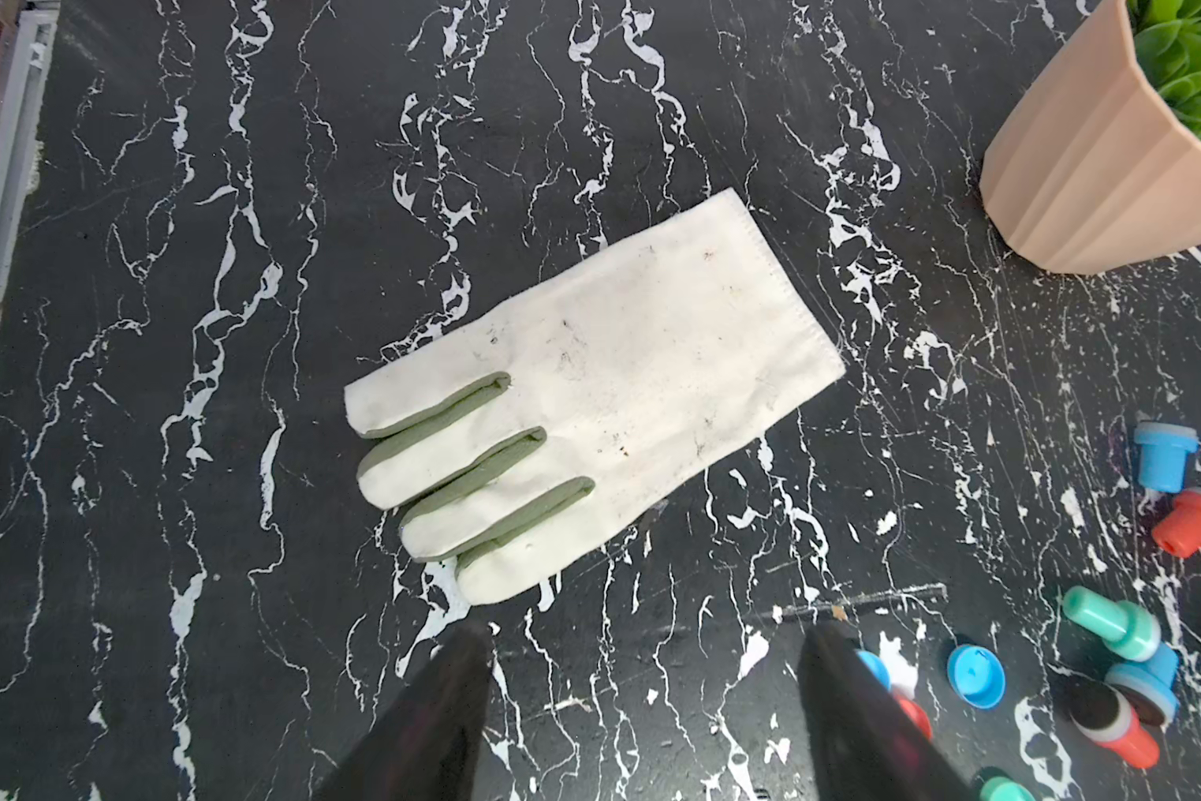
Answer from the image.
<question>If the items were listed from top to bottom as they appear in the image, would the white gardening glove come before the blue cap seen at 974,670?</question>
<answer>yes</answer>
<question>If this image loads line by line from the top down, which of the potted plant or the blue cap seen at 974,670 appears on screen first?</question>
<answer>the potted plant</answer>
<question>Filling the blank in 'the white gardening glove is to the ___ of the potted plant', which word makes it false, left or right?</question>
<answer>right</answer>
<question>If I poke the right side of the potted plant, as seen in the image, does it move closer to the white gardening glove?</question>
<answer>yes</answer>
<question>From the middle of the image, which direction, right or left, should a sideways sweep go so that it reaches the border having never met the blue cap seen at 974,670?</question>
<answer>left</answer>
